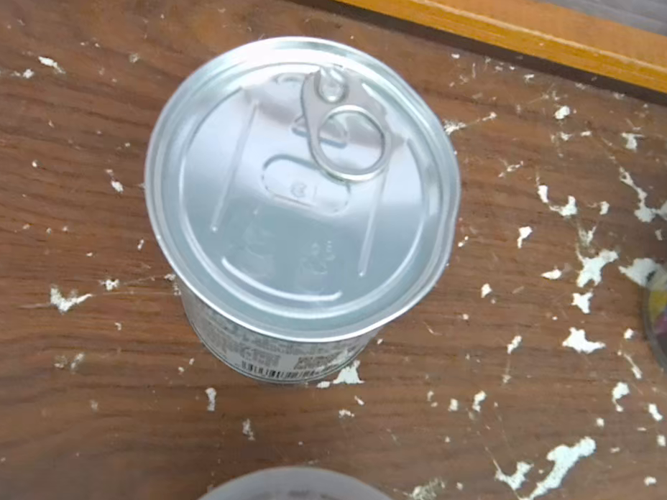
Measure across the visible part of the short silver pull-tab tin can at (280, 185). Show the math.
Physical size: about 7.3 cm
Edge pixels: (187, 79), (397, 318)
Size in the image = sqrt((397 - 187)^2 + (318 - 79)^2) = 318 px
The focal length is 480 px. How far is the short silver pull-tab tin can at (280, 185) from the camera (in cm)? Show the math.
Depth = focal length * physical size / size in the image = 480 * 7.3 / 318 = 11.0 cm
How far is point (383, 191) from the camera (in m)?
0.116
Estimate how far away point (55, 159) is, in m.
0.175
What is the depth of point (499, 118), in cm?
20.2
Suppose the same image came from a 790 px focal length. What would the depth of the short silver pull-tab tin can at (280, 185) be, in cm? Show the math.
Depth = focal length * physical size / size in the image = 790 * 7.3 / 318 = 18.1 cm
